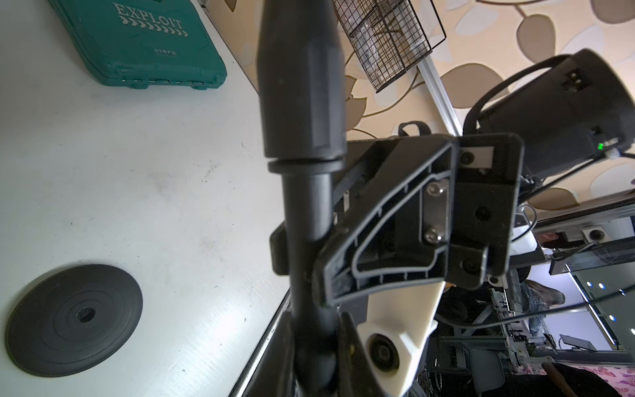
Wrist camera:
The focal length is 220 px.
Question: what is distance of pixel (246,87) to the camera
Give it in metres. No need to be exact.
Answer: 0.63 m.

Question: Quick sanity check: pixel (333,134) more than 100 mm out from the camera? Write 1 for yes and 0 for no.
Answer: 0

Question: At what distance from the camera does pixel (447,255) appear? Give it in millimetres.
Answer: 114 mm.

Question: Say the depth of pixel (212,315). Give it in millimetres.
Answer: 381 mm.

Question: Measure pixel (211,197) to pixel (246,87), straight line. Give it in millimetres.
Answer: 344 mm.

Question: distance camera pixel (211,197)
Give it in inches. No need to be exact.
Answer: 18 in.

